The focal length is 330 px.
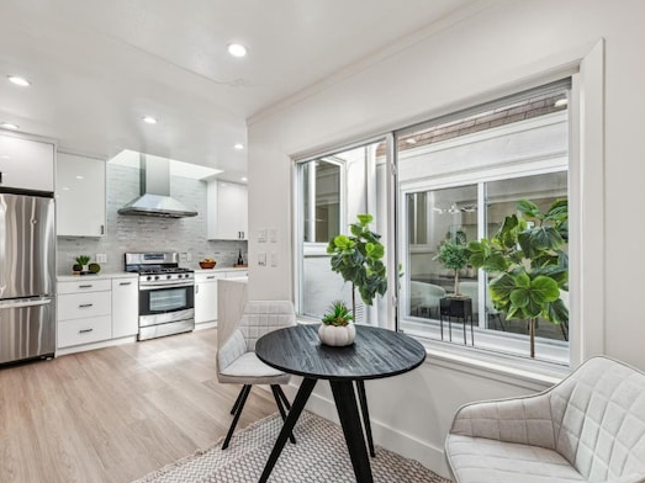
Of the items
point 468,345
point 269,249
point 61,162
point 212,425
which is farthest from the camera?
point 61,162

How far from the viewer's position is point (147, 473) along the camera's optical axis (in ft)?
5.71

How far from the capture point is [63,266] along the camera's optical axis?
13.7 ft

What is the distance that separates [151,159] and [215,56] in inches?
129

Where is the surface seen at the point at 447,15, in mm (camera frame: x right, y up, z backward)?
(660, 1203, -1791)

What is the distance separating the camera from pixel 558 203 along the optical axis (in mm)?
1614

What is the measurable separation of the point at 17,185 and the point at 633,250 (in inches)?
192

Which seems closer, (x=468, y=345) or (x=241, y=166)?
(x=468, y=345)

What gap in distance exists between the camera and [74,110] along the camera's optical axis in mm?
2859

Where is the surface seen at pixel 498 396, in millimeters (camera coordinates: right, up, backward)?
(855, -755, -1606)

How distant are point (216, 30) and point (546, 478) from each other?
2.53 meters

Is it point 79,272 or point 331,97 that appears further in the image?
point 79,272

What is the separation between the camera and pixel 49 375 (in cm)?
308

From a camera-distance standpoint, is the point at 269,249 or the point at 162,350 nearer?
the point at 269,249

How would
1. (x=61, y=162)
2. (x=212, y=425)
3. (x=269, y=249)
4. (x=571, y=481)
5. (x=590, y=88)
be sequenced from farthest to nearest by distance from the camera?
(x=61, y=162) > (x=269, y=249) > (x=212, y=425) > (x=590, y=88) > (x=571, y=481)

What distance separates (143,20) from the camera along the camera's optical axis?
1761mm

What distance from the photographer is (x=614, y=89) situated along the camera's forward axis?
135cm

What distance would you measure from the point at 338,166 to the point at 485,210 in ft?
3.91

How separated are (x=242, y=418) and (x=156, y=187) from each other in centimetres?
370

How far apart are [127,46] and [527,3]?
2.17 m

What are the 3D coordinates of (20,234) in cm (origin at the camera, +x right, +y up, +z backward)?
(-312, 7, -329)

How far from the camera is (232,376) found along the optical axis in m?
1.89

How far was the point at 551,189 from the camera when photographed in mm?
1647
